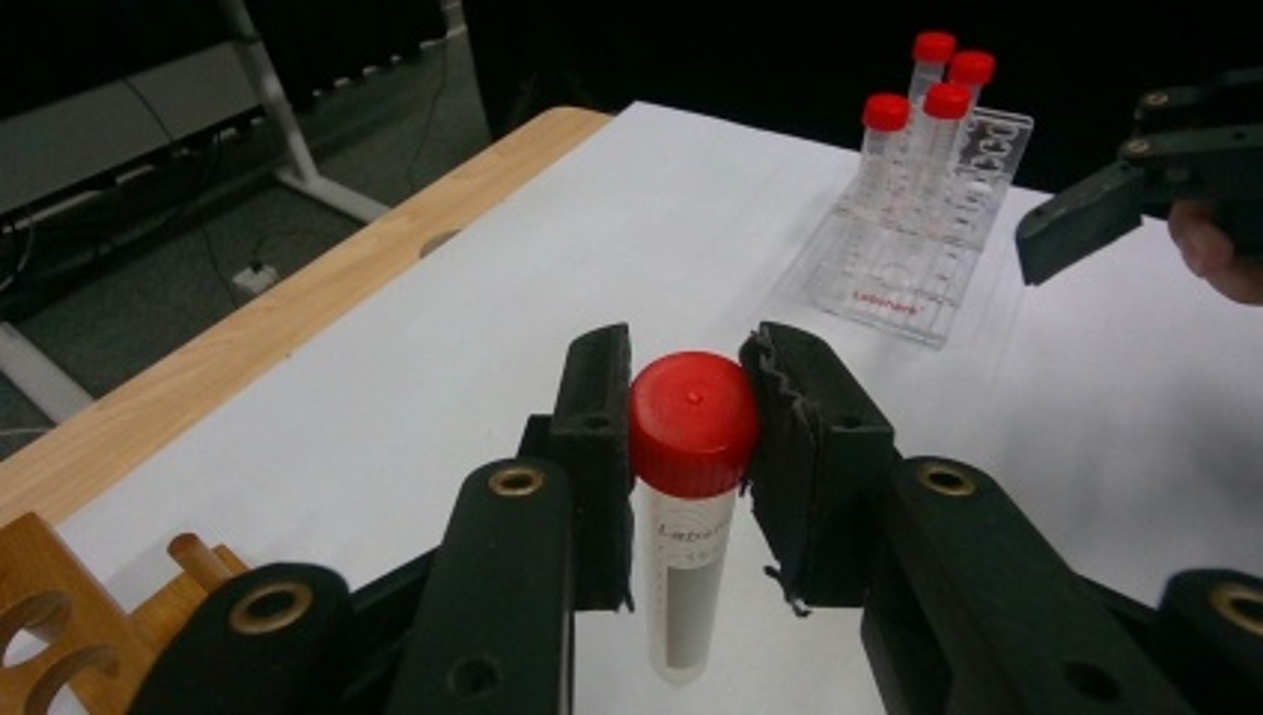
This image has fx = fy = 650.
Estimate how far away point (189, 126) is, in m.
1.490
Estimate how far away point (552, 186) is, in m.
0.519
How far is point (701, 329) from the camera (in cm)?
39.4
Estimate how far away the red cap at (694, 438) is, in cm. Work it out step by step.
Actual span: about 2.0 cm
Endpoints: (694, 353), (694, 499)
Span in pixels = 499 - 353 = 146 px
Distance from the camera = focal length * actual span / span in pixels = 650 * 2.0 / 146 = 8.9 cm
